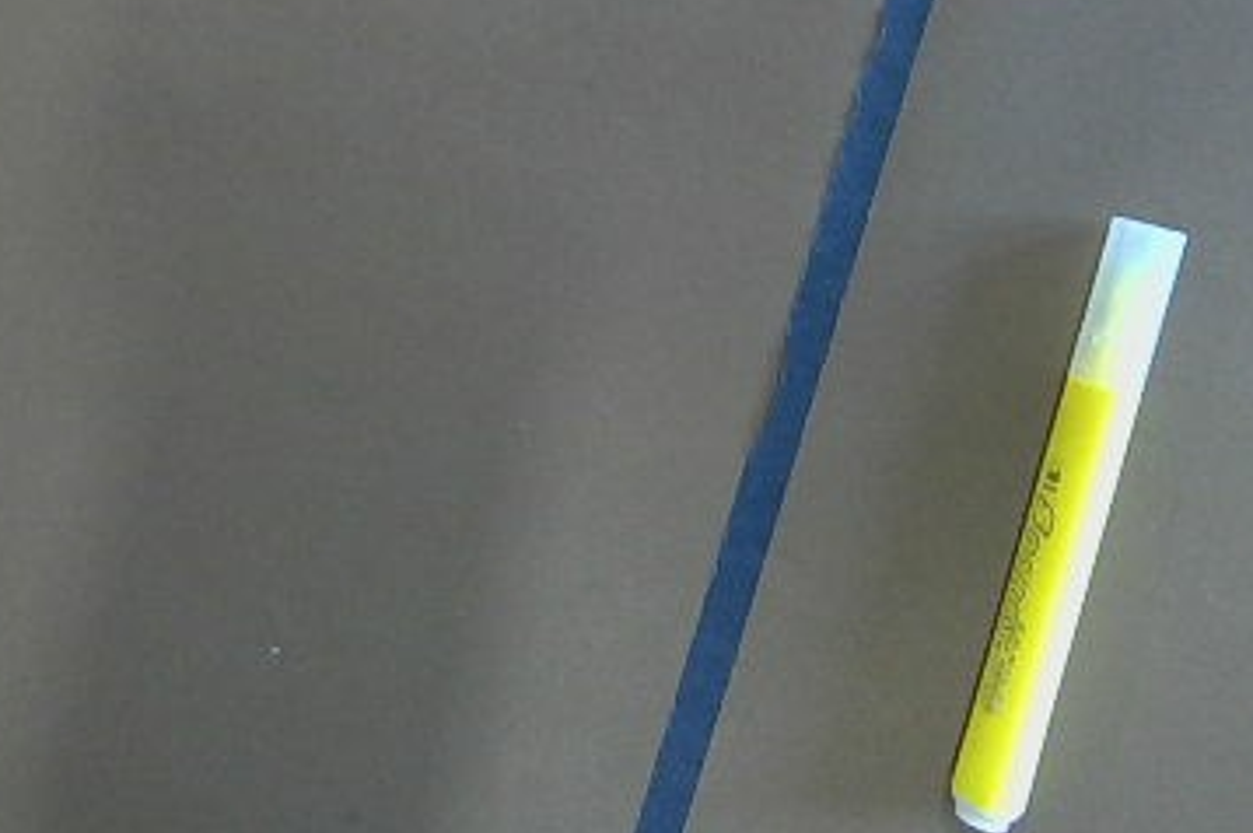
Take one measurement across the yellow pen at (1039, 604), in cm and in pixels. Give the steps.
Real span ≈ 13.2 cm
Edge pixels: (976, 831), (1147, 224)
Span in pixels = √((1147 - 976)² + (831 - 224)²) = 631 px
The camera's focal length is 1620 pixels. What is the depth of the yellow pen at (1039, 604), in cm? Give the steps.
Distance from the camera = focal length × real span / span in pixels = 1620 × 13.2 / 631 = 33.9 cm
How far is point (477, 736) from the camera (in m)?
0.357
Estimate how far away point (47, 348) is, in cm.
36.2
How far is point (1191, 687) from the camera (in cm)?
34.7
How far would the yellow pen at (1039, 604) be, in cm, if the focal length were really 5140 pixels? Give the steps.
Distance from the camera = focal length × real span / span in pixels = 5140 × 13.2 / 631 = 107.5 cm
